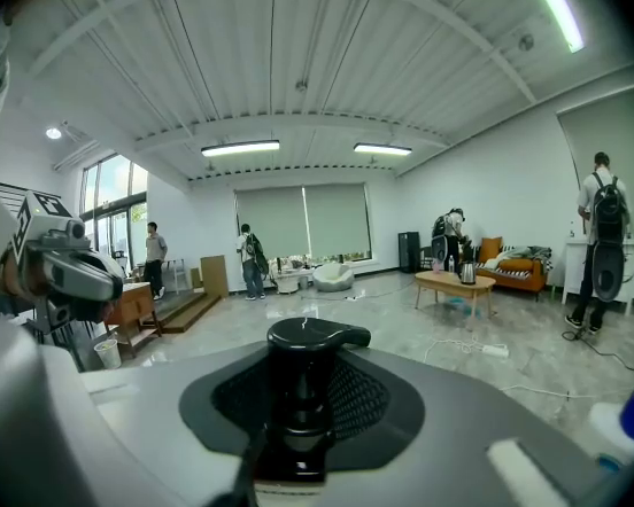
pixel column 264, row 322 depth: 2.26 m
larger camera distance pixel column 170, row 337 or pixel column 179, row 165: pixel column 179, row 165
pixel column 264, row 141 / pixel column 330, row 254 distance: 3.06 m
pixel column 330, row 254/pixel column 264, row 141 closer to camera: pixel column 264, row 141
